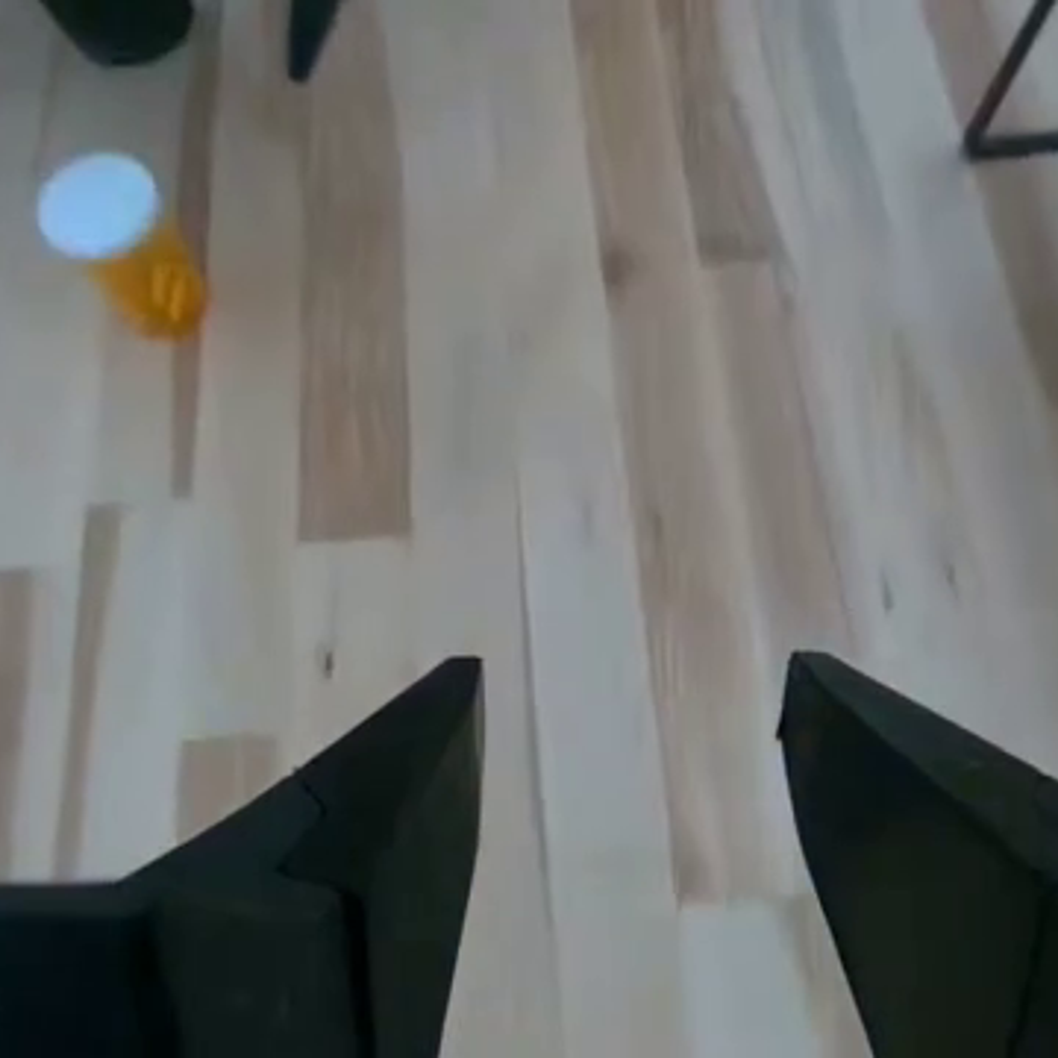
* **width of the white cap seen at (101, 204) in scene:** 4.7 centimetres
* **the white cap seen at (101, 204) observed depth:** 36.4 centimetres
